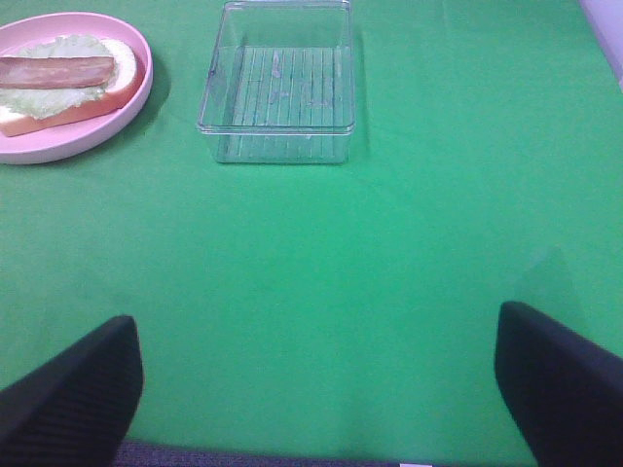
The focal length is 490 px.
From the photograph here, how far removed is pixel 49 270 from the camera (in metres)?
0.381

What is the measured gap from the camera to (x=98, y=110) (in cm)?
46.7

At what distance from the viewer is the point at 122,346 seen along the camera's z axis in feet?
0.358

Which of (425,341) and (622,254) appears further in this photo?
(622,254)

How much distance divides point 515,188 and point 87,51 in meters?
0.434

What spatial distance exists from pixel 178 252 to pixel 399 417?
0.674 ft

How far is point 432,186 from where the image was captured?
42.5 cm

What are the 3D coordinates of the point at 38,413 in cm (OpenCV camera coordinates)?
(-4.4, 3.2, 7.9)

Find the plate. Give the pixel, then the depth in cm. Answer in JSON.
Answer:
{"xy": [89, 146], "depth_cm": 44.3}

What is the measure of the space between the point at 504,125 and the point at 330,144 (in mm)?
174

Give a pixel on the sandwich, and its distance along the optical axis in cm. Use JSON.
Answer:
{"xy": [58, 92], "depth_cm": 46.1}

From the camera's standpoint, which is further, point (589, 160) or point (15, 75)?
point (15, 75)

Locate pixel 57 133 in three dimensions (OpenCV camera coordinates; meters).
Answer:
(-0.238, -0.077, 0.460)

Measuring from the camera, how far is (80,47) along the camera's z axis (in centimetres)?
50.0

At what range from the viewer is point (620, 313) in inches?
13.93

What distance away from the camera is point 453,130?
464mm

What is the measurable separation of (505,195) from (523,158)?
0.049 meters

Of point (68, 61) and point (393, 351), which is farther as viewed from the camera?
point (68, 61)

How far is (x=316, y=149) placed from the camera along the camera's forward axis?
43.0 centimetres
